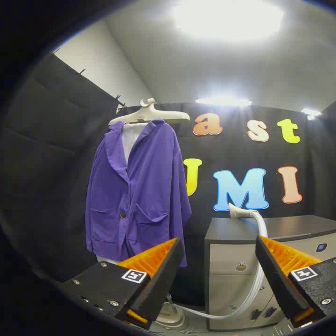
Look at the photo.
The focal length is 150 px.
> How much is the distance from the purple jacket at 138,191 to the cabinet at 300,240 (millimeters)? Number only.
525
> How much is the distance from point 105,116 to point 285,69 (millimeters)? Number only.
2529
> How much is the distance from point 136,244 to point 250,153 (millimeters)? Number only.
918
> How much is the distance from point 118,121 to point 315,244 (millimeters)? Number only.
924
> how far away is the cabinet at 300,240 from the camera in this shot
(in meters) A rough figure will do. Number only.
0.27
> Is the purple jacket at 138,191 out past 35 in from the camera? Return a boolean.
false
